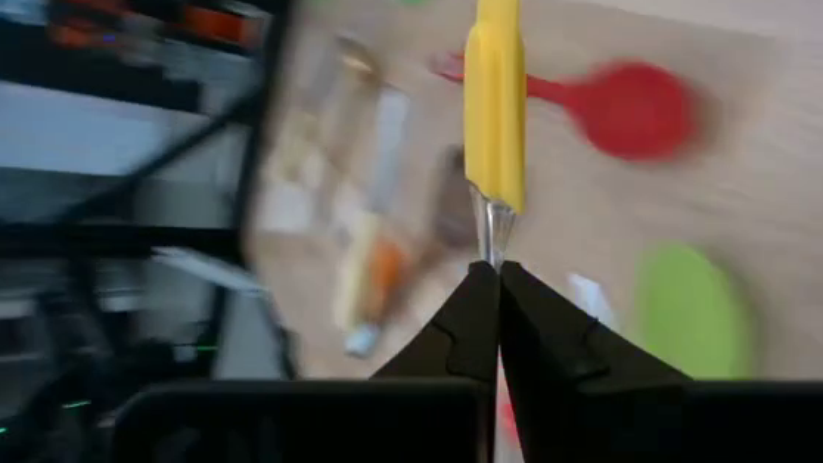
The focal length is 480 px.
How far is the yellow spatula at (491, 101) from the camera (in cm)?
10.8
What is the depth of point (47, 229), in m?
0.569
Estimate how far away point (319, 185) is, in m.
0.510
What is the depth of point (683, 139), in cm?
20.6
